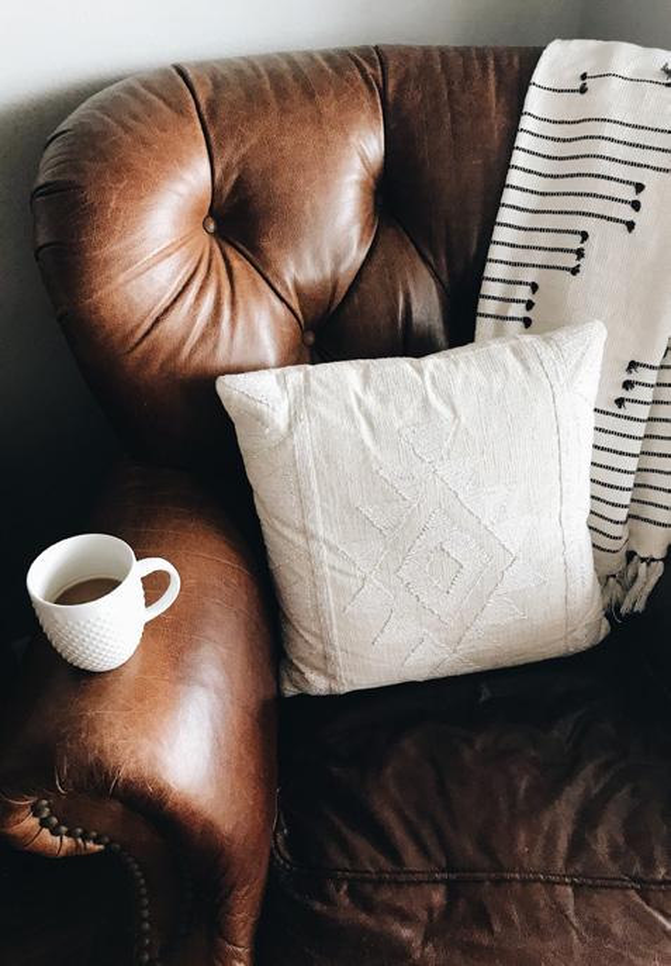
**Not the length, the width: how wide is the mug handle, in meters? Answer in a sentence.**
I'd put it at 0.04 m.

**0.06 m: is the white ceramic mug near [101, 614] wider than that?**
Yes.

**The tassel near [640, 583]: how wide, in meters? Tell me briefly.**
Around 0.03 m, I'd say.

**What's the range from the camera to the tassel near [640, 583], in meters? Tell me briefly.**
About 1.42 m.

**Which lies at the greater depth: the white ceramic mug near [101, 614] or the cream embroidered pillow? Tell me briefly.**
The cream embroidered pillow.

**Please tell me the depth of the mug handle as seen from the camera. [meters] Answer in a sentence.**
It's roughly 1.18 m from the lens.

